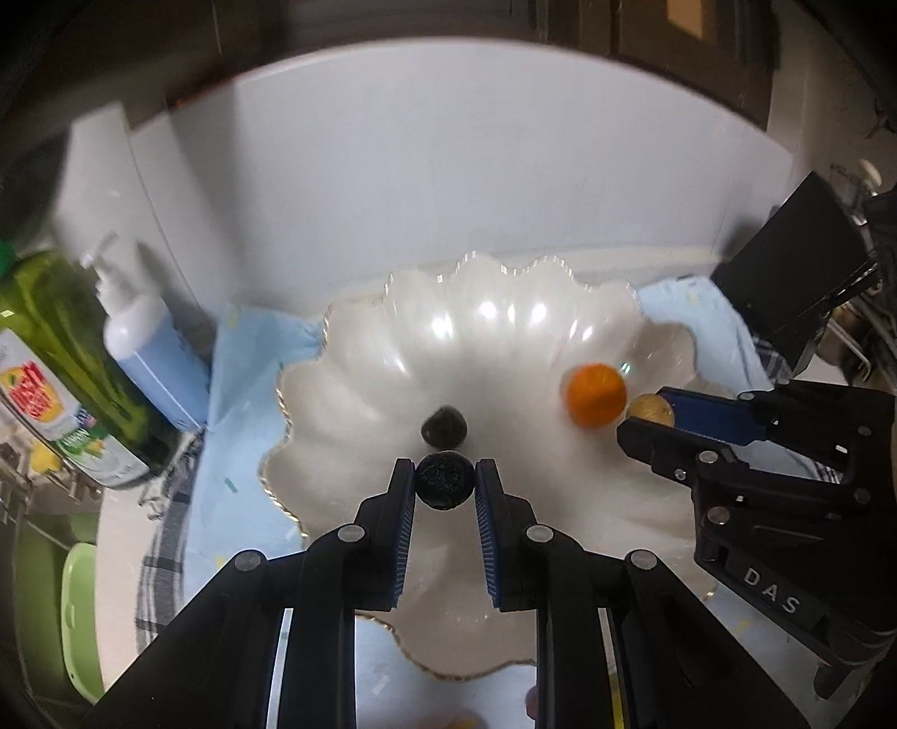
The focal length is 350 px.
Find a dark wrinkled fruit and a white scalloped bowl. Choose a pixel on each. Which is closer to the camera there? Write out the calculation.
Dark wrinkled fruit: at (443, 476), depth ≈ 11.3 cm
White scalloped bowl: at (487, 340), depth ≈ 27.3 cm
Compare the depths: 11.3 < 27.3
Closer to the camera: dark wrinkled fruit
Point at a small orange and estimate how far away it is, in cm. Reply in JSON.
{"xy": [596, 388], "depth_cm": 21.3}
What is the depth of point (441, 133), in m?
0.193
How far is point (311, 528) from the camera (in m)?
0.149
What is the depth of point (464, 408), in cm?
24.8
